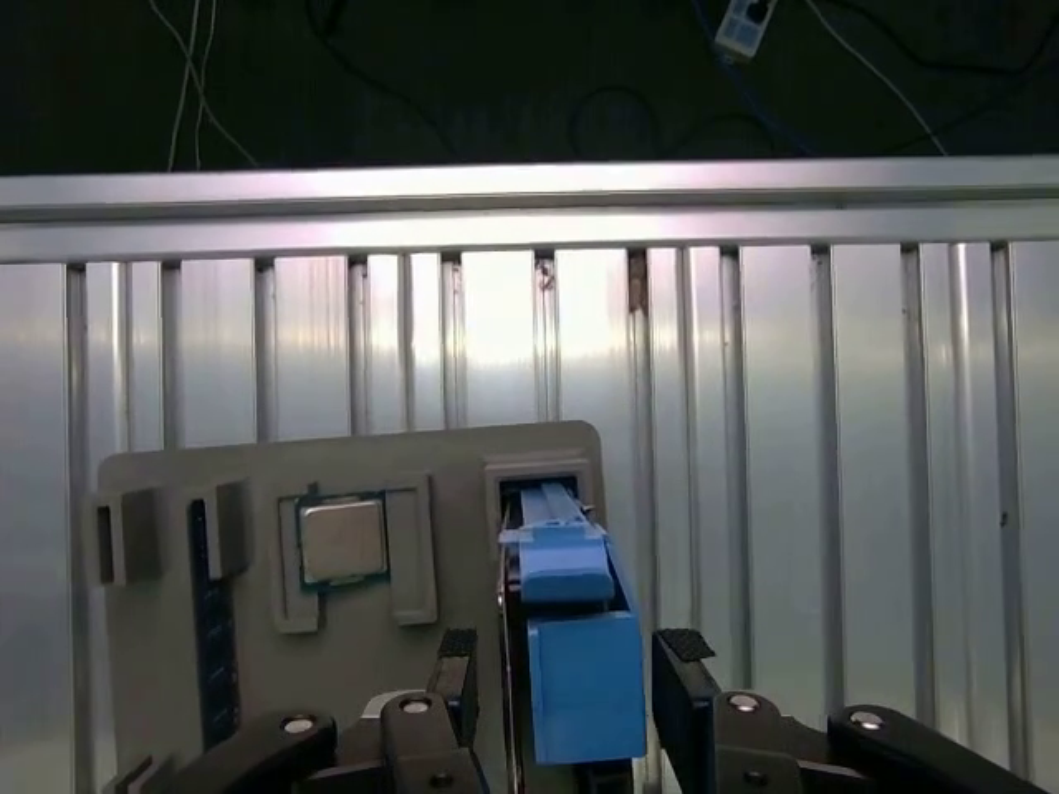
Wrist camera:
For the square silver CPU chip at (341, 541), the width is 32 millimeters.
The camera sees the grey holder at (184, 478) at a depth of 267 millimeters.
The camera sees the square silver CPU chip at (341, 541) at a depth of 259 millimeters.
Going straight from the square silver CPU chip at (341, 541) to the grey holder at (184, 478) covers 71 millimeters.
